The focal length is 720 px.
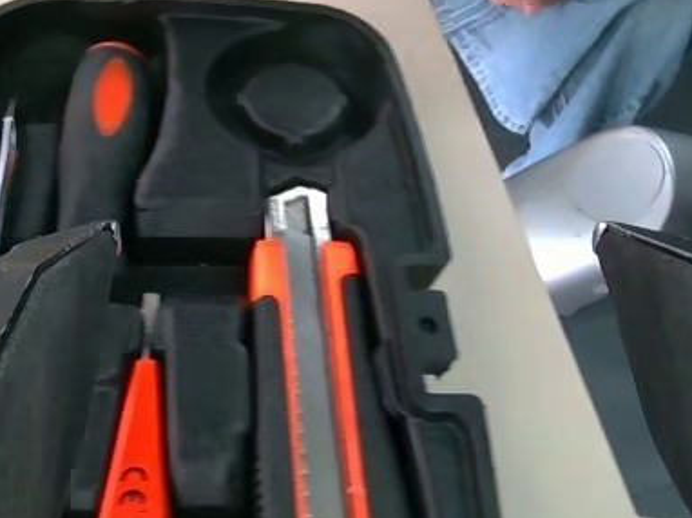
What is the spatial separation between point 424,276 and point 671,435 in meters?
0.108

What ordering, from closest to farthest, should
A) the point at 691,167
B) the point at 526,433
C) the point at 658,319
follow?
the point at 658,319, the point at 526,433, the point at 691,167

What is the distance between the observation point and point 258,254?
194 millimetres

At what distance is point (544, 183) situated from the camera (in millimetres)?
432

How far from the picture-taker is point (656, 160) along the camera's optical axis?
39.2 centimetres

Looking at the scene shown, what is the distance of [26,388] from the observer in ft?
0.227

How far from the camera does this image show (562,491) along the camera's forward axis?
19.6 centimetres

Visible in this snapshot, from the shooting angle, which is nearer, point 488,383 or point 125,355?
point 125,355

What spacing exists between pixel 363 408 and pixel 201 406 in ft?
0.126

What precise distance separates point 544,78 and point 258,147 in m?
0.701

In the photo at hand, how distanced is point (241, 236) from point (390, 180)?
0.046 meters

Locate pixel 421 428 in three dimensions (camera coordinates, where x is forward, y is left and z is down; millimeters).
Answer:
(172, -17, 39)

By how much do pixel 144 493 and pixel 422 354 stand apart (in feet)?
0.233

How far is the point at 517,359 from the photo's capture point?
214 mm

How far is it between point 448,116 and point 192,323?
0.426 ft

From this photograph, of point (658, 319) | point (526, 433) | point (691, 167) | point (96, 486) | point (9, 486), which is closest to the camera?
point (9, 486)

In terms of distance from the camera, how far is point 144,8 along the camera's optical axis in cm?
23.2

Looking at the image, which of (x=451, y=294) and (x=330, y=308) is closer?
(x=330, y=308)

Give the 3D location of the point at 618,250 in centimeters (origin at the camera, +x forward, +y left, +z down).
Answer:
(10.2, -3.8, -0.1)

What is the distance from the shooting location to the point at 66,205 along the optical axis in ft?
0.625

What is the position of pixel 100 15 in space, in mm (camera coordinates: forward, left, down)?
(231, 82, -82)

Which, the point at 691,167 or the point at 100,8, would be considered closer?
the point at 100,8

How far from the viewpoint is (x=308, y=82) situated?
0.236m
